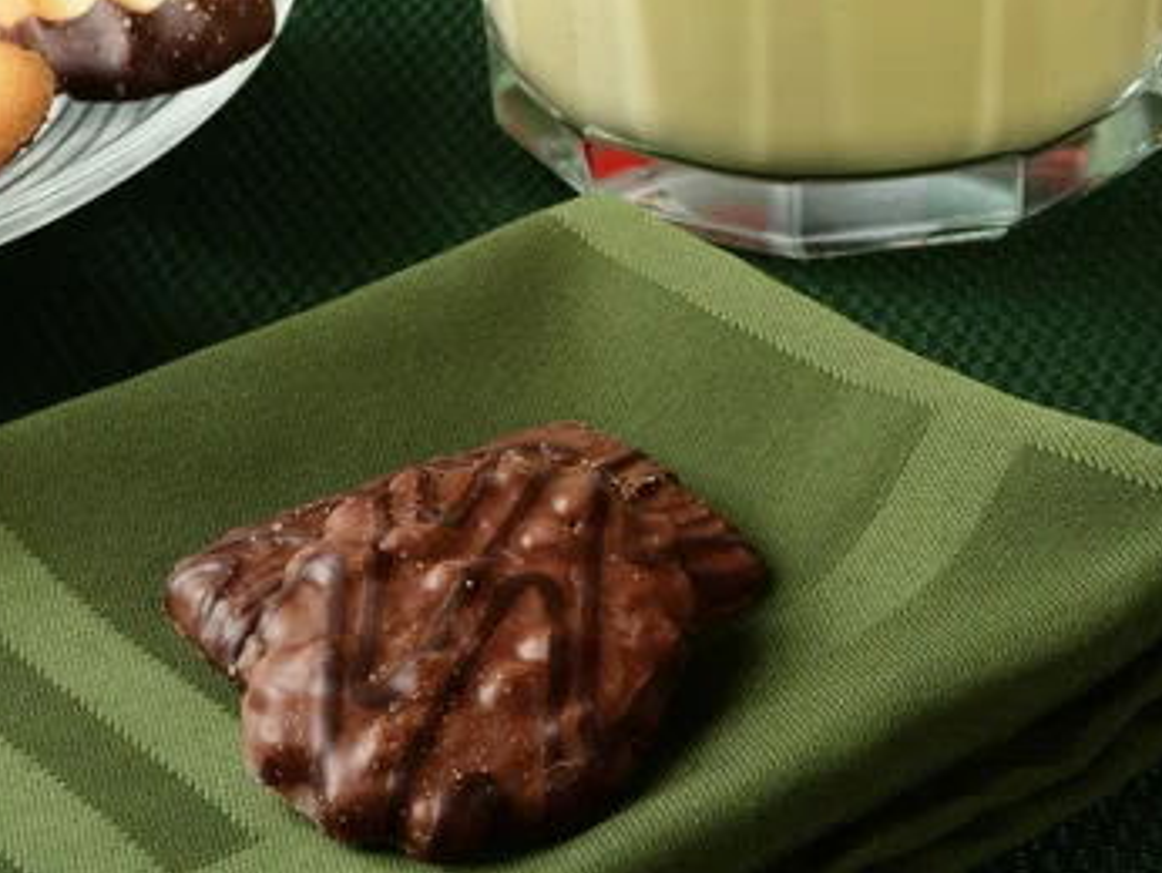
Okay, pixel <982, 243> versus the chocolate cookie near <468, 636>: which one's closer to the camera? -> The chocolate cookie near <468, 636>, I think.
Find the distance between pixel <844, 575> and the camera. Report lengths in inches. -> Somewhere near 13.6 in.
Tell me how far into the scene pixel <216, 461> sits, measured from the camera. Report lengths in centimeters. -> Looks like 35.9 cm.
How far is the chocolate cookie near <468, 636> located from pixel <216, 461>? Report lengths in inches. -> Roughly 1.7 in in a straight line.
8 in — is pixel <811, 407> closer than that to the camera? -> nope
